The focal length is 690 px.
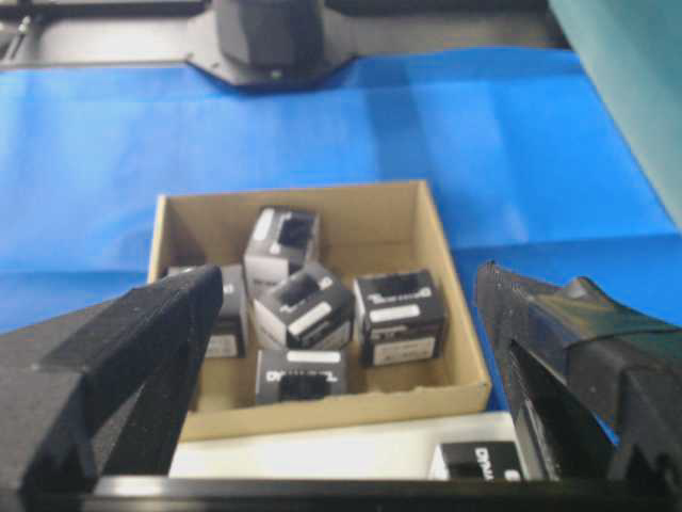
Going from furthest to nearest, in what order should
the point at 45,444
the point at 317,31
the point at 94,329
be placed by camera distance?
the point at 317,31, the point at 94,329, the point at 45,444

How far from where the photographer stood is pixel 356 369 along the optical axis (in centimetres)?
52.2

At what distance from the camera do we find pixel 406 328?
0.492 m

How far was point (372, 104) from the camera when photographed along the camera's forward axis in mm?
773

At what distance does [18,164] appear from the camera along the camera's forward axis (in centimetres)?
68.6

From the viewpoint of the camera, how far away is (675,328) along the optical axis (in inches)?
4.10

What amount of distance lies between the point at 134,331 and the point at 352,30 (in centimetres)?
81.4

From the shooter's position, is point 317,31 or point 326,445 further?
point 317,31

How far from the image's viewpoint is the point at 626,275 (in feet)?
1.951

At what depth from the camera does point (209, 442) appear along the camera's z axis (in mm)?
439

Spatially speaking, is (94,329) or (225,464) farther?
(225,464)

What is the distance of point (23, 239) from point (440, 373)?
380mm

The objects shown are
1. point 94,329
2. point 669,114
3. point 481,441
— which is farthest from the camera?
point 669,114

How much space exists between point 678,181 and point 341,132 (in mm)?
334

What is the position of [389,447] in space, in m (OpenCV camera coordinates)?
(0.033, 0.116, 0.442)

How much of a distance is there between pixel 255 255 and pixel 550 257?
26.2cm

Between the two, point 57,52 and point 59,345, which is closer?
point 59,345

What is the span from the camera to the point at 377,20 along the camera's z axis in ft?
2.960

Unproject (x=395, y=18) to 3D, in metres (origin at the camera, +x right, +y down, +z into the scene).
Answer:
(0.077, -0.324, 0.908)

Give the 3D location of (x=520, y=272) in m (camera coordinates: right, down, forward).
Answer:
(0.158, 0.006, 0.596)

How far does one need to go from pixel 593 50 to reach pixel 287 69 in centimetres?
35.7

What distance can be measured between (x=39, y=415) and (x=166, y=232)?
1.559 feet

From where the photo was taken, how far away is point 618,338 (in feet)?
0.327
